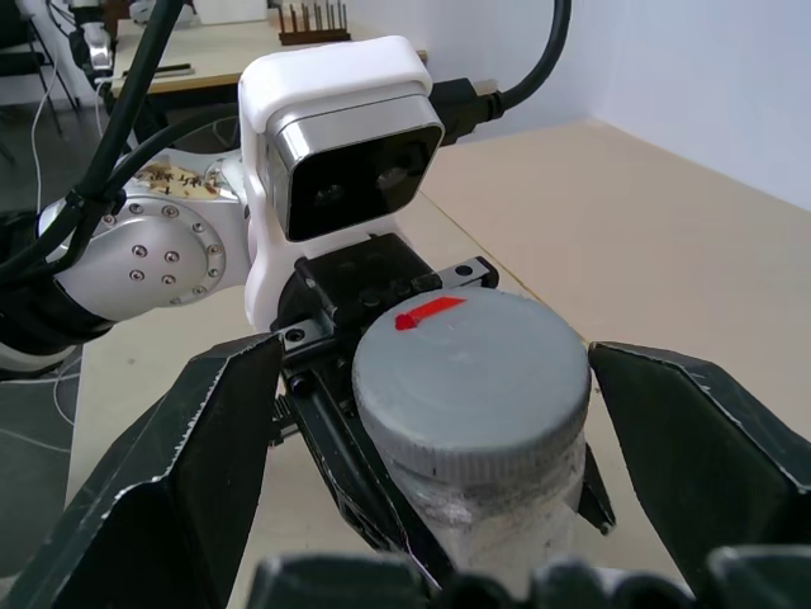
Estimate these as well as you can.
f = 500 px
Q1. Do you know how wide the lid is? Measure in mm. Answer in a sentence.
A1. It's about 45mm across.

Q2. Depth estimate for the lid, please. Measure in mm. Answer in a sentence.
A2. It's about 97mm away.

